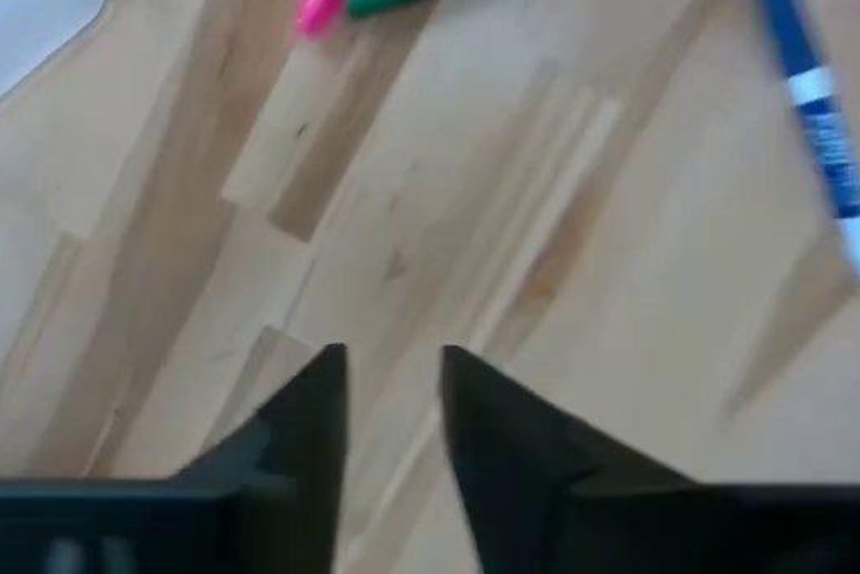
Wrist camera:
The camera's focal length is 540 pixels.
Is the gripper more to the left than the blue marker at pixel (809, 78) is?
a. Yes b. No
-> a
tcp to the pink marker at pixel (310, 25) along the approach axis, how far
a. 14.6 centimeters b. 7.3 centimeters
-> a
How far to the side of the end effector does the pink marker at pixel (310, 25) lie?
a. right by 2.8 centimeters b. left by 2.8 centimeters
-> b
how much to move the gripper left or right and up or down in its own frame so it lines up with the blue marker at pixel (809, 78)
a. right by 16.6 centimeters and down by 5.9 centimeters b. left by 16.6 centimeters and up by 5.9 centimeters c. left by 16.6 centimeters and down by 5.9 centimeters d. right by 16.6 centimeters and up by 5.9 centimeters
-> d
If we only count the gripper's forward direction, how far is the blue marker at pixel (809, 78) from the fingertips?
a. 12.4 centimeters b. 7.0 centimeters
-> a
